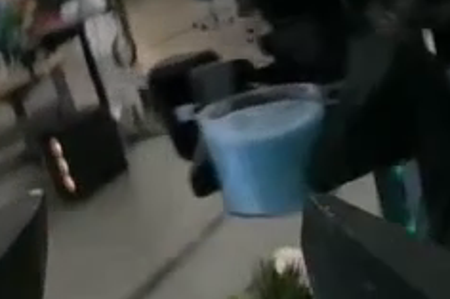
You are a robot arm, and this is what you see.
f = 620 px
Query: At what distance from the camera does the blue candle appear?
Result: I'd say 24.3 cm.
Query: Does the blue candle measure less than 3 cm from side to side?
Result: No
